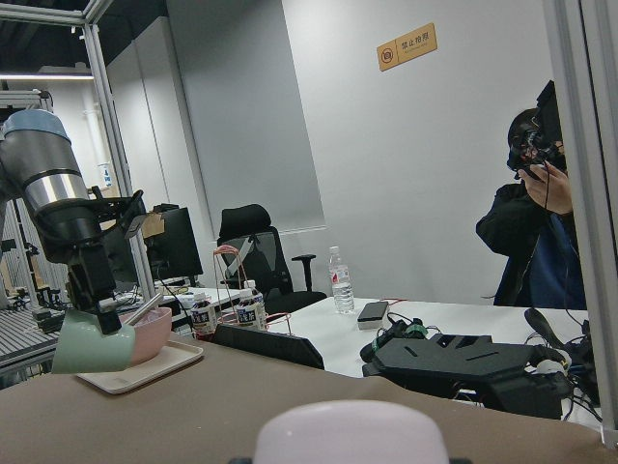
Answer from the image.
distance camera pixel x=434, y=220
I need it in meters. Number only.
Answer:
2.78
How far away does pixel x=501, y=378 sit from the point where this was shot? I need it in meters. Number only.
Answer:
0.63
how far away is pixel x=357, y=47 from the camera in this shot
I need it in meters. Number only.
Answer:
2.96
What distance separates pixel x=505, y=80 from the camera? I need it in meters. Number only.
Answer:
2.33
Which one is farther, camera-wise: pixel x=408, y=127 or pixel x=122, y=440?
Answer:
pixel x=408, y=127
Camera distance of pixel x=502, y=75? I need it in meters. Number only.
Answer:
2.33
